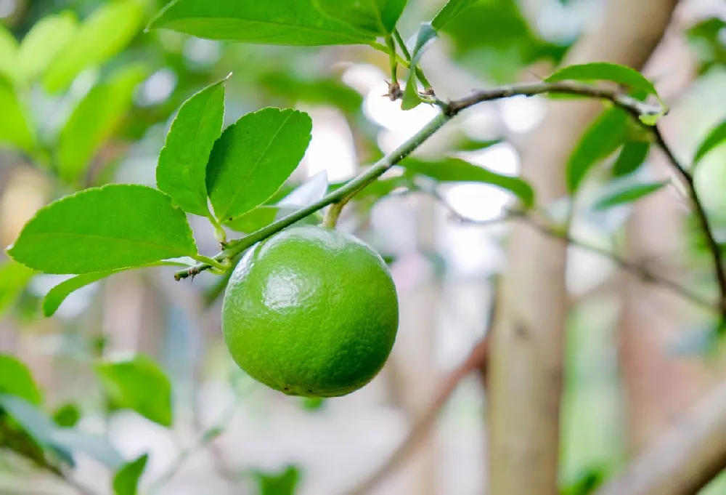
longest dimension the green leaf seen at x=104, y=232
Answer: about 1.9 inches
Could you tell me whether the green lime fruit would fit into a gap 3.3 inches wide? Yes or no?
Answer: yes
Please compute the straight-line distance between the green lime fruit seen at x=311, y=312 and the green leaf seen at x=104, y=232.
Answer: about 2.5 inches
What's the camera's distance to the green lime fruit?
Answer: about 11.8 inches
